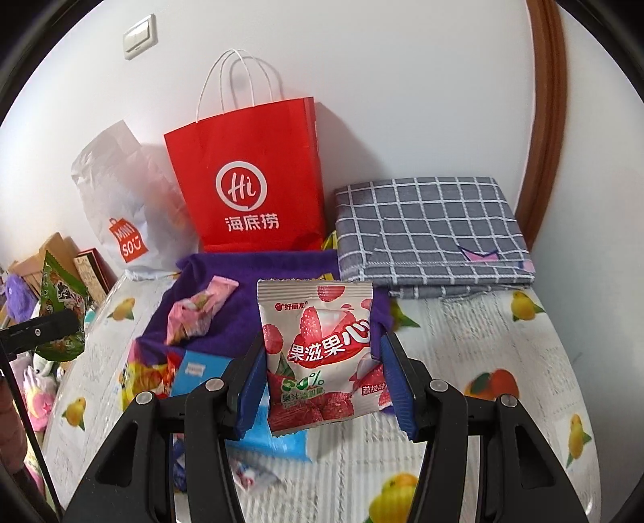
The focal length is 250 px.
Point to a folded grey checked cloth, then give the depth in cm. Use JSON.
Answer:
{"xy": [434, 233], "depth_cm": 37.7}

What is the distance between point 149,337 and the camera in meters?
0.283

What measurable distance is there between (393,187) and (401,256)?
161mm

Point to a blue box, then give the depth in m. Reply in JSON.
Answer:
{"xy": [193, 374], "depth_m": 0.216}

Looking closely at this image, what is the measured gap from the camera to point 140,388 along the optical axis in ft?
0.687

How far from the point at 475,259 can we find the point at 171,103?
60.9 centimetres

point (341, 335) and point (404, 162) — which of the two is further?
point (404, 162)

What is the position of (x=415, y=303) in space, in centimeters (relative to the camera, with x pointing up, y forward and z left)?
(-4.3, 33.9, -12.8)

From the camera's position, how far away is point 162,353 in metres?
0.266

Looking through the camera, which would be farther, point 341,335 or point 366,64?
point 366,64

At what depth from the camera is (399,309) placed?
333mm

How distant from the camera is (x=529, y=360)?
23.7 cm

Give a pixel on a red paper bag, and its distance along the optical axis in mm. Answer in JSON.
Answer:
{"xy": [249, 181], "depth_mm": 334}

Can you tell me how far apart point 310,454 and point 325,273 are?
10.42 inches

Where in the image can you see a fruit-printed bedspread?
(532, 365)

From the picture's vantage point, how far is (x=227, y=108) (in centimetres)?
34.5

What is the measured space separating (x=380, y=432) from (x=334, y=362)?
0.179 meters

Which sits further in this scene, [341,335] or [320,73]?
[320,73]

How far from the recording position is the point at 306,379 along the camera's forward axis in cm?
9.7

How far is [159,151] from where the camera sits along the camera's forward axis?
387 mm

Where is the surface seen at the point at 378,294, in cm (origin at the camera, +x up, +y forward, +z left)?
(-2.7, 31.7, -6.7)

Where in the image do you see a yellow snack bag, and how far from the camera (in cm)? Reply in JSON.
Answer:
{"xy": [145, 378], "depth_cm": 22.0}
